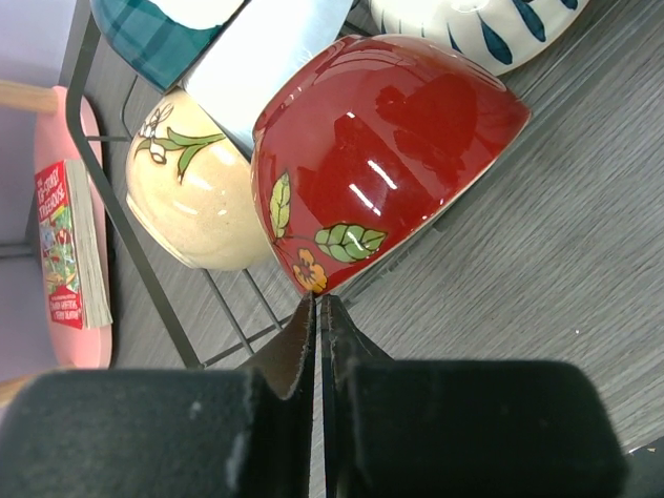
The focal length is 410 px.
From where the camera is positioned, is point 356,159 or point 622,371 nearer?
point 356,159

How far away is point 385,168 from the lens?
0.123m

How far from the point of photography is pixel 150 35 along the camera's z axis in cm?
18.3

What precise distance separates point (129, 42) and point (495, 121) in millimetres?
167

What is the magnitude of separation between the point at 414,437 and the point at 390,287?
0.249m

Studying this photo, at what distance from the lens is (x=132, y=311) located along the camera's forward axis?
0.502 m

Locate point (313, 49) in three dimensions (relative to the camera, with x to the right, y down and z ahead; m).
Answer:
(-0.008, -0.086, 0.178)

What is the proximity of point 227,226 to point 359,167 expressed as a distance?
9.8 centimetres

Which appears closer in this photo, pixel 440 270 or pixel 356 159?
pixel 356 159

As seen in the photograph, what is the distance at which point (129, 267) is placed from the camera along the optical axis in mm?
497

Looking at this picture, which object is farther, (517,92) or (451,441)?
(517,92)

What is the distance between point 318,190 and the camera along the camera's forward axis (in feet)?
0.434

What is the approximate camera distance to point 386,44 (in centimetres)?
14.1

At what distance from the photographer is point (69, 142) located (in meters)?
0.493

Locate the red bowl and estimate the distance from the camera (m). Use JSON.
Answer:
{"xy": [384, 153], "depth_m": 0.124}

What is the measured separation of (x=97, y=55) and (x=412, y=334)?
0.503m

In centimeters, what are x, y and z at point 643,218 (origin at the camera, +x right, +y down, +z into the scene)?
(14.6, -1.5, 19.1)

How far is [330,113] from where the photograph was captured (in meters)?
0.132
